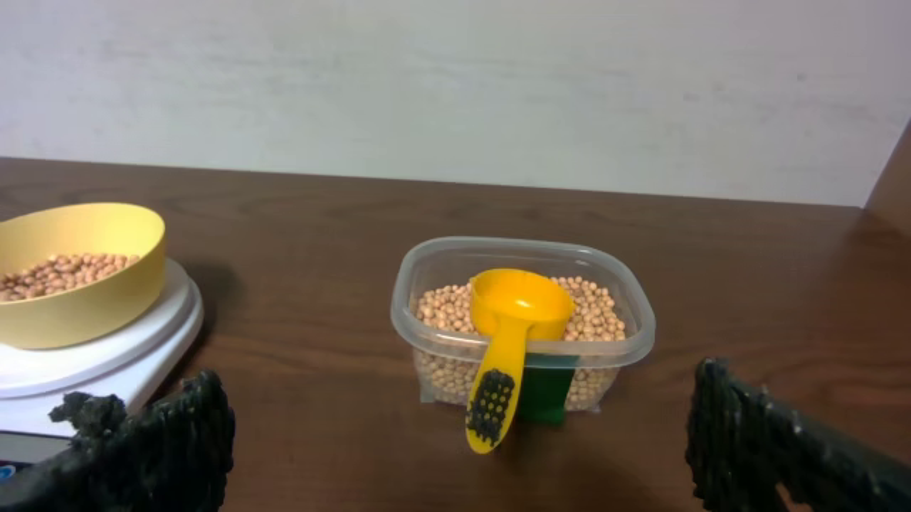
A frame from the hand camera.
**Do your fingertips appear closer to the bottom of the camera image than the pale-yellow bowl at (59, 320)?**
Yes.

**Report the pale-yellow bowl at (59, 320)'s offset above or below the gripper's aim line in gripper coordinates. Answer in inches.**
It's 2.6 inches down.

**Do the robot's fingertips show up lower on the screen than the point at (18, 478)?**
No.

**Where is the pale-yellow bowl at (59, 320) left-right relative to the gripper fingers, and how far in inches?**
8.5 inches to the left, approximately.

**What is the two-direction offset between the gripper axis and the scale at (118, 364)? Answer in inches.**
Move 8.0 inches to the left and 4.2 inches down.

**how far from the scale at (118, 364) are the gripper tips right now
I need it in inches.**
Something like 10.8 inches.

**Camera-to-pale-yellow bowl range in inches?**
Roughly 9.9 inches from the viewpoint.

